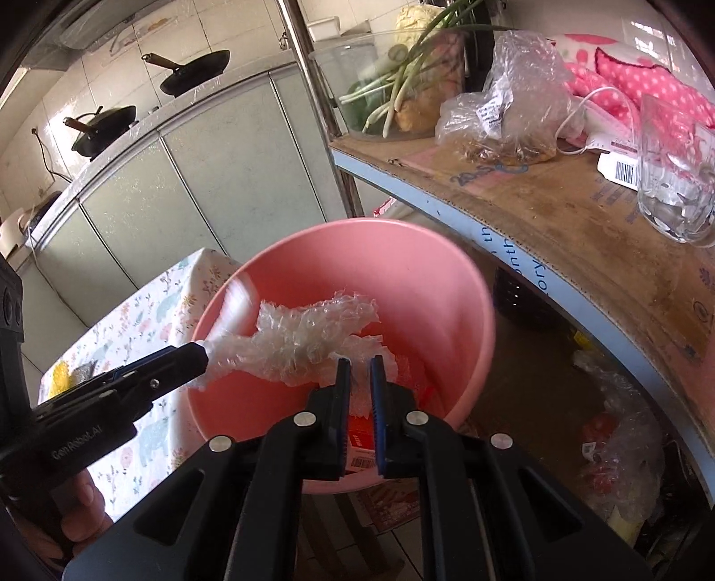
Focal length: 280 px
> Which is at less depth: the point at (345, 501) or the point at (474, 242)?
the point at (474, 242)
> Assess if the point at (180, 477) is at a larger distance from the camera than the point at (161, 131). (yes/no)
no
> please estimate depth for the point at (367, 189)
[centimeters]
101.5 cm
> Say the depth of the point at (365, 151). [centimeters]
32.7 cm
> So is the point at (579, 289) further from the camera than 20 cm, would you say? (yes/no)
no
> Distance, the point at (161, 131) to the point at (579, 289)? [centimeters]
100.4 cm
